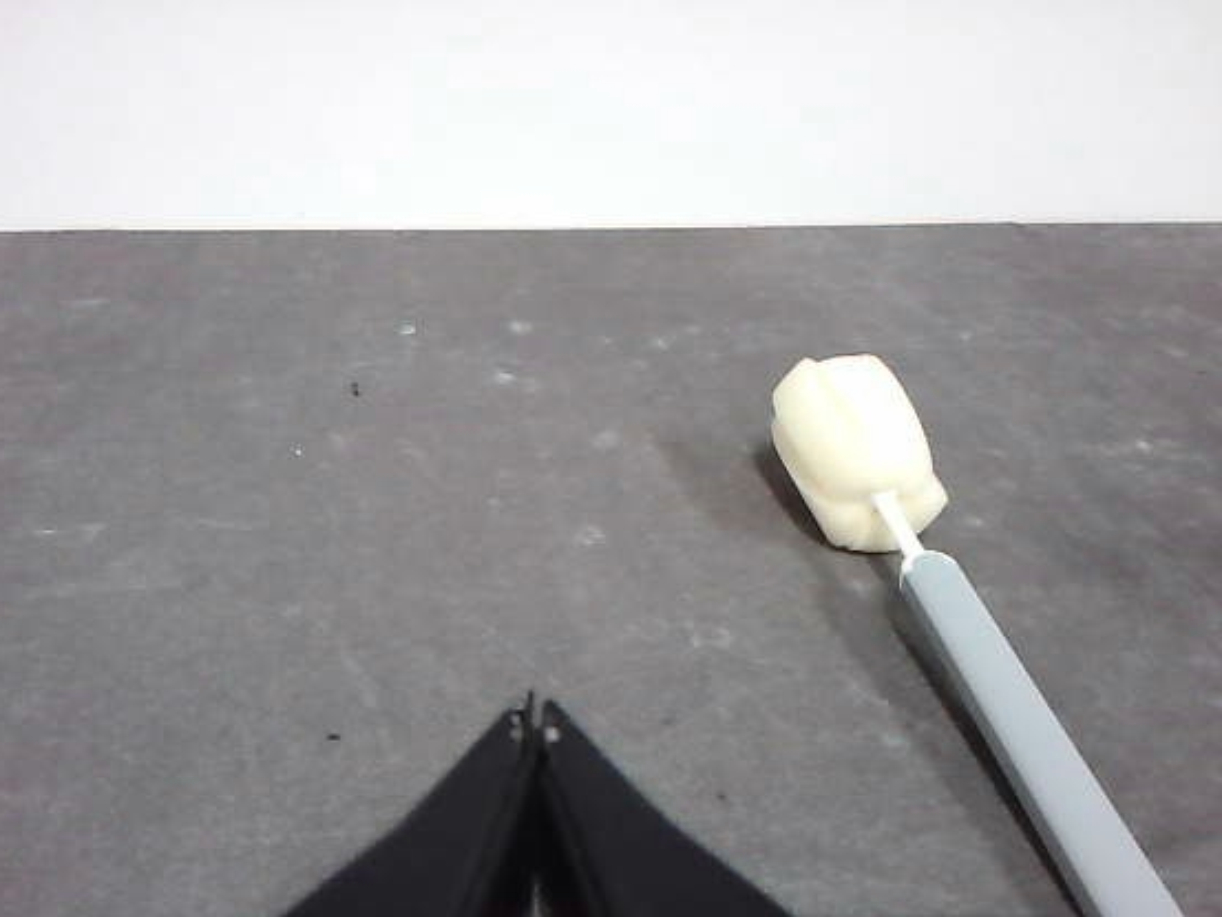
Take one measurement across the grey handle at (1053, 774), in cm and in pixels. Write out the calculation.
Real size ≈ 1.9 cm
Opposite edges: (1019, 796), (1079, 758)
Apparent size = √((1079 − 1019)² + (796 − 758)²) = 71 px
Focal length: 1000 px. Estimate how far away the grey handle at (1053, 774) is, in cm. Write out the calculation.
Distance from the camera = focal length × real size ÷ apparent size = 1000 × 1.9 ÷ 71 = 26.8 cm
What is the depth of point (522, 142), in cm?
69.4
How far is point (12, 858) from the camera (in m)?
0.25
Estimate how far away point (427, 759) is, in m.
0.29
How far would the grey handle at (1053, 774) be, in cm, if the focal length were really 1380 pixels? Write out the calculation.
Distance from the camera = focal length × real size ÷ apparent size = 1380 × 1.9 ÷ 71 = 36.9 cm
